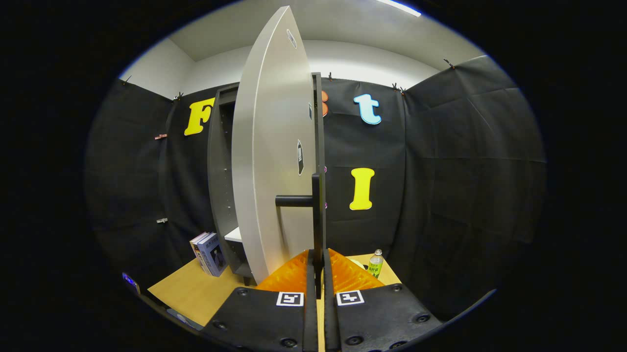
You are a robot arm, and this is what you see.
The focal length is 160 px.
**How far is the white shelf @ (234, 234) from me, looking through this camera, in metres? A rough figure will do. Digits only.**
0.50

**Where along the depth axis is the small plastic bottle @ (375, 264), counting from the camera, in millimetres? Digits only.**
540

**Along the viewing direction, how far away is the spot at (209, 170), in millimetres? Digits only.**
422

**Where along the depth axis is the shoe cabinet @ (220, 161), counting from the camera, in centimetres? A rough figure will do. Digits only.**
48

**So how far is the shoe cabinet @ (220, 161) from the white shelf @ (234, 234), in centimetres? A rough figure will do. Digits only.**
30

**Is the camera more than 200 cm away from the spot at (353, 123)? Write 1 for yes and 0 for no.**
0

